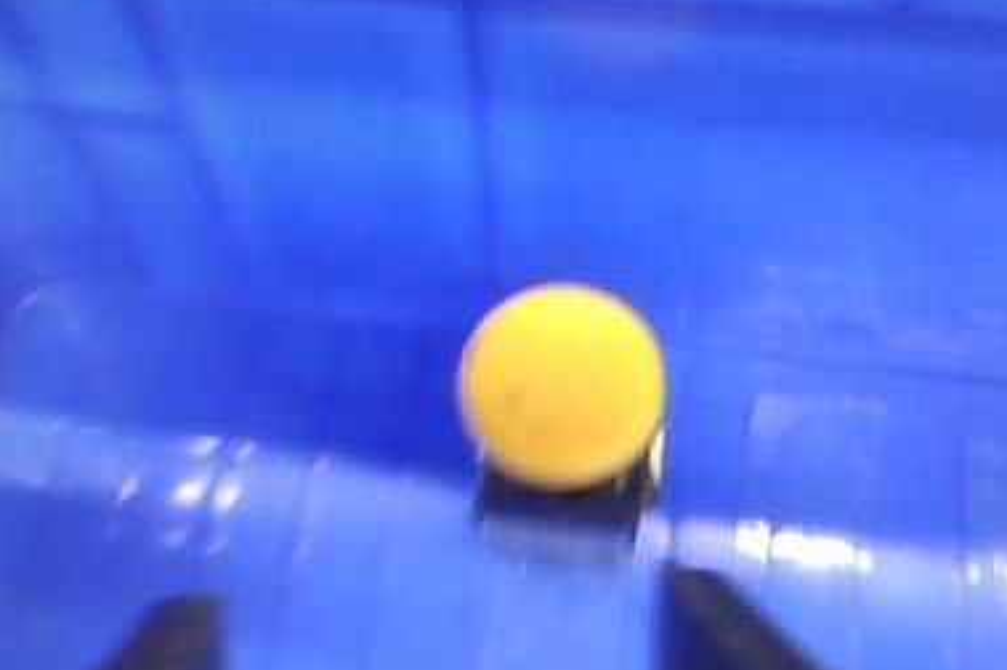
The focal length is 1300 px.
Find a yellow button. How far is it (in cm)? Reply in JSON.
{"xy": [559, 384], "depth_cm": 23.4}
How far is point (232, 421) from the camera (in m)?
0.32
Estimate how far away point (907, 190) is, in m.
0.24
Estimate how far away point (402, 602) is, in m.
0.29
